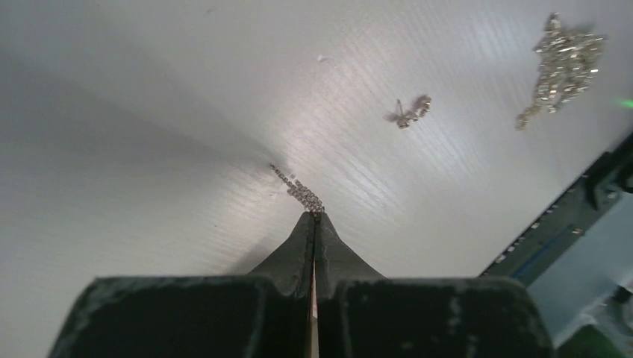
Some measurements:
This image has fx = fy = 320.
Point (304,19) is at a depth of 0.132 metres.
Judging by eye, point (34,198) is 0.123 metres from the camera.
The depth of point (235,22) is 0.121 metres.
